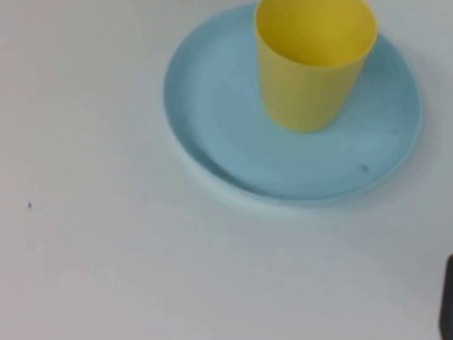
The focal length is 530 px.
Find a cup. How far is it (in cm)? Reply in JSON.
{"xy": [315, 29], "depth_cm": 34.4}
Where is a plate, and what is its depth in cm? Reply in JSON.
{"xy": [218, 120], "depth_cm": 36.5}
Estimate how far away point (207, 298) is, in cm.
30.4
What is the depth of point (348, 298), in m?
0.31
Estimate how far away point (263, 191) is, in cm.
33.8
